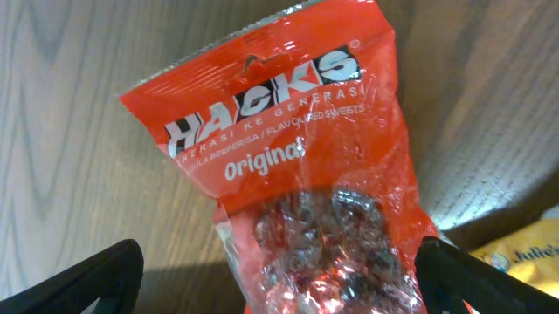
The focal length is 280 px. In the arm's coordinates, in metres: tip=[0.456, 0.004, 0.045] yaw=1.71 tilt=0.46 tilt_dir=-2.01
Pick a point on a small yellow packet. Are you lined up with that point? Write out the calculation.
Small yellow packet: pixel (522, 254)
Spot straight below the gripper: (287, 246)
Error right in the picture ≈ 0.080 m
Error up in the picture ≈ -0.001 m
Picture right, in the arm's axes = (cos(yaw), sin(yaw)) = (cos(1.71), sin(1.71)) = (-0.139, 0.990)
Picture up, in the arm's axes = (-sin(yaw), cos(yaw)) = (-0.990, -0.139)
Move = error right × picture right + error up × picture up = 0.080 × (-0.139, 0.990) + (-0.001) × (-0.990, -0.139) = (-0.010, 0.079) m
Target = tip + move = (0.456, 0.004) + (-0.010, 0.079) = (0.446, 0.083) m
Length of the move = √((-0.010)² + 0.079²) = 0.080 m
Lined up (within 0.02 m)? 0.080 ≥ 0.02, so no
